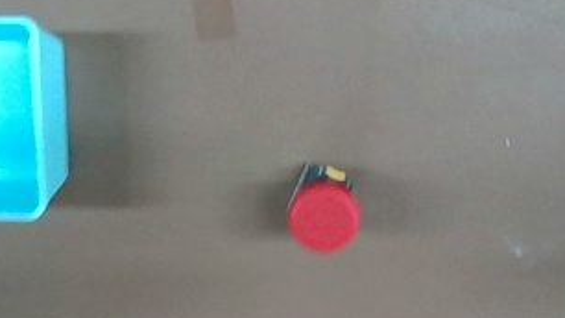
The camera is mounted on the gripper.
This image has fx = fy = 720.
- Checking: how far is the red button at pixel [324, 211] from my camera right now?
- 38.3 cm
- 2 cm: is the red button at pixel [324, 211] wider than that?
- Yes
